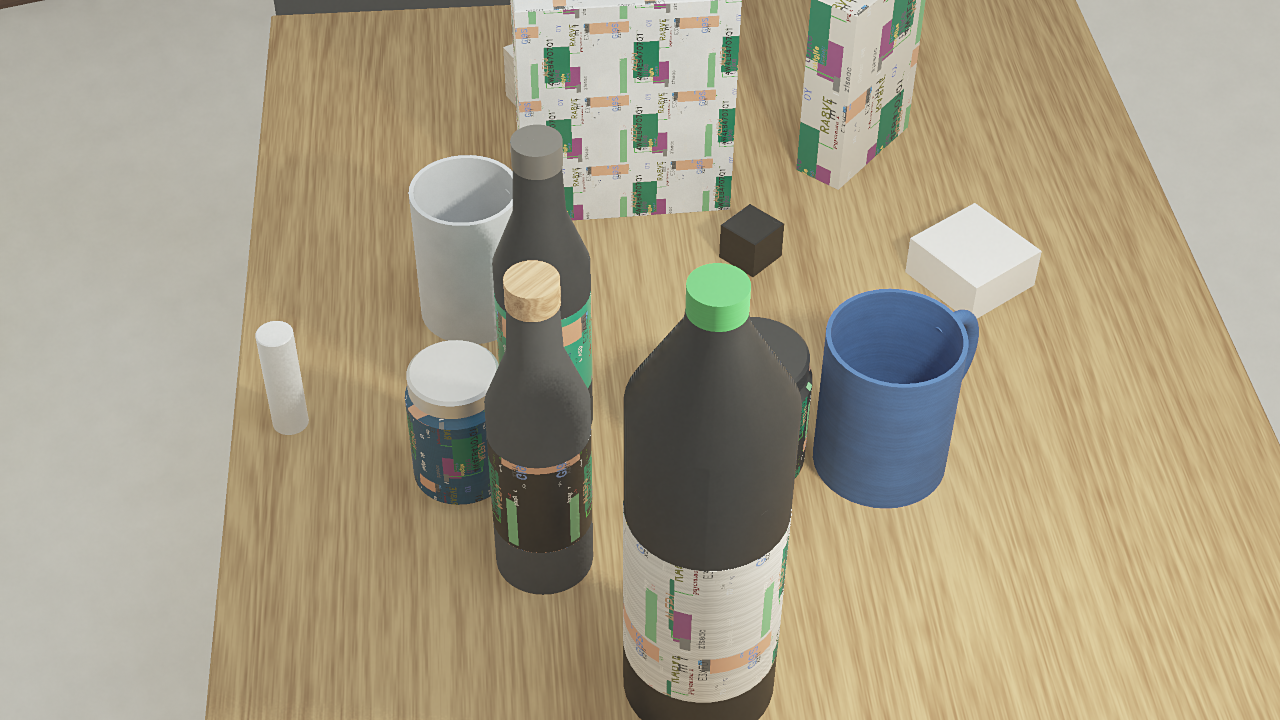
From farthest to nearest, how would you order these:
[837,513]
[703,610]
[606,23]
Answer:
[606,23] > [837,513] > [703,610]

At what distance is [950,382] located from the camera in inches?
42.80

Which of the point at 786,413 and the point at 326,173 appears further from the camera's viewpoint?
the point at 326,173

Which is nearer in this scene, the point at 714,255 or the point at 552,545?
the point at 552,545

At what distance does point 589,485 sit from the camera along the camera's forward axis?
1.062 meters

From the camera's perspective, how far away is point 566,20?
1221 millimetres

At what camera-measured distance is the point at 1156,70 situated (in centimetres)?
277.8

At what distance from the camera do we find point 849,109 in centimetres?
132.3

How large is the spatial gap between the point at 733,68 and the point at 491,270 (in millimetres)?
225

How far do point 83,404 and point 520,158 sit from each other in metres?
1.387

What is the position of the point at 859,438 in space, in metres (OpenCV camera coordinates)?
(0.135, 0.048, 1.113)

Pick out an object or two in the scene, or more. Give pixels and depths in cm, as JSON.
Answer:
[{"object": "mug", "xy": [459, 246], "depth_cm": 119.0}, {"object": "jar", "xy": [450, 420], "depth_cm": 109.4}]

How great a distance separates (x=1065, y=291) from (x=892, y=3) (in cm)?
24.0

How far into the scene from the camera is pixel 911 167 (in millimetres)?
1394

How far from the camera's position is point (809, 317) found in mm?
1275

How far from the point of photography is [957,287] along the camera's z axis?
4.153 ft

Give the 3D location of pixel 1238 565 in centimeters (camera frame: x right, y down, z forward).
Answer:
(36.9, 12.7, 112.0)

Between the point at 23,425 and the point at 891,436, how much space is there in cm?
145.5
